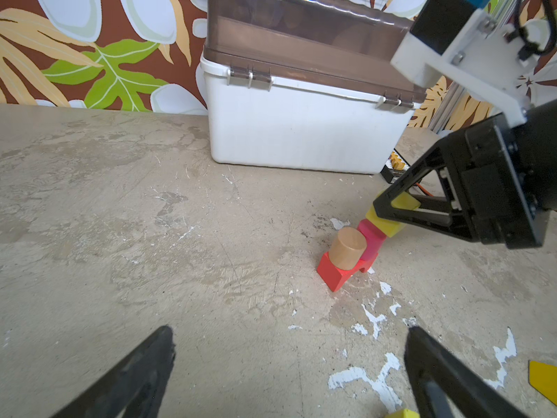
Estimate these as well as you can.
What displacement of the red slab at <333, 277>, in camera-frame left/right, up/down and forward/back, would make it coincide with the tan cylinder at <347, 247>? I need it in cm. Positive means right and up and forward. (+0.9, +3.3, -2.6)
Judging by the photo, is the pink cylinder at <373, 240> left of the gripper fingertips or right of them? right
Is 19 centimeters forward too far, in the sense that the gripper's fingertips would go past the pink cylinder at <373, 240>? (yes/no) Yes.
